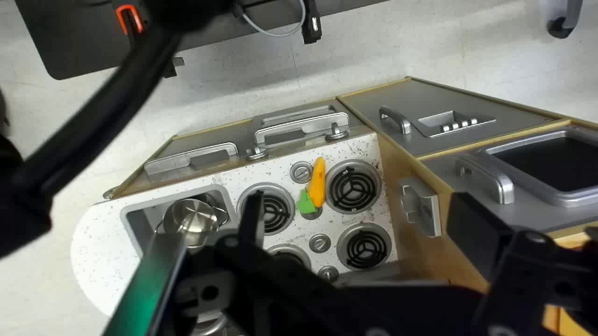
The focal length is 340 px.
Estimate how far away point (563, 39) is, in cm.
123.0
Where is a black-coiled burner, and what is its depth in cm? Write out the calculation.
Location: (366, 245)
Edges: (346, 249), (387, 249)
Size in pixels = 387 - 346 = 41 px
Physical size: about 9.8 cm
Distance = focal length * physical size / size in pixels = 340 * 9.8 / 41 = 81.3 cm
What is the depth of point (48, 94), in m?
1.21
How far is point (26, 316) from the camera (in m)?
1.47
